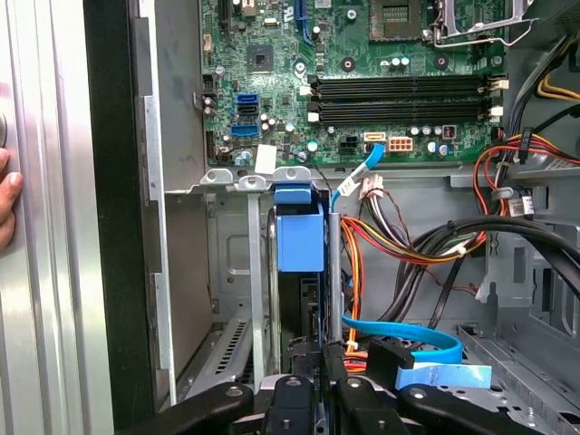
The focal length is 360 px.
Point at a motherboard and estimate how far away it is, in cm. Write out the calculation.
Pixel: (321, 81)
Edge pixels: (203, 84), (505, 84)
Span in the image = 505 - 203 = 302 px
True span ≈ 23.6 cm
Depth = focal length × true span / span in the image = 360 × 23.6 / 302 = 28.1 cm
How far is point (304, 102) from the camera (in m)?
0.295
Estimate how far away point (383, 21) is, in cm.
28.7
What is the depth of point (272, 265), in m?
0.171
